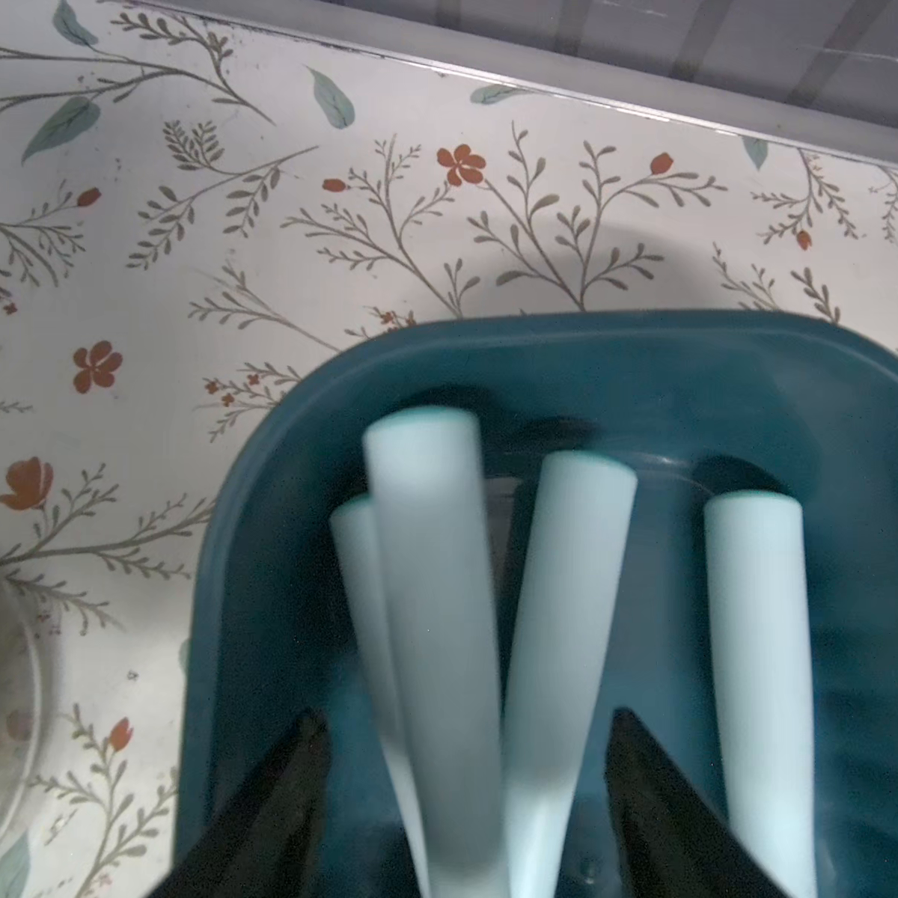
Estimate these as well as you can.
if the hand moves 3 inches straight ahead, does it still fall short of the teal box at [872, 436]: Nope
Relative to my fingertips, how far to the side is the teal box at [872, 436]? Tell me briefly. 3.8 inches to the right, roughly.
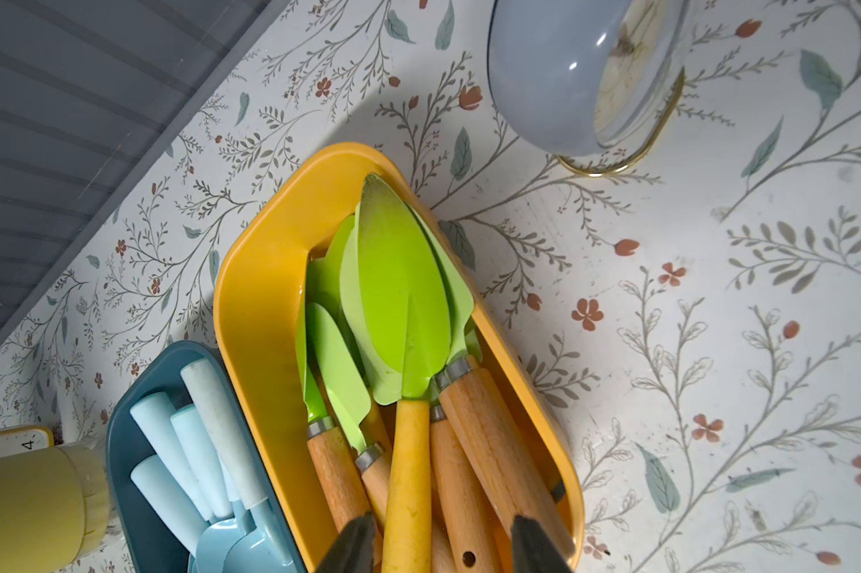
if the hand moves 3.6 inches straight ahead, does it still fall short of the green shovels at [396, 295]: Yep
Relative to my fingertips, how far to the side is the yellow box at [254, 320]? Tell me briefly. 5.4 inches to the left, roughly.
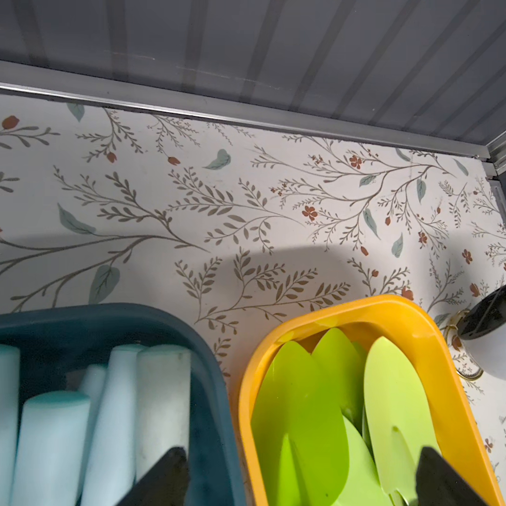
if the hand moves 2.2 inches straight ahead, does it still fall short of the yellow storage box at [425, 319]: Yep
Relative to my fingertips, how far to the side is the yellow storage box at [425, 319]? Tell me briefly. 3.7 inches to the right, roughly.
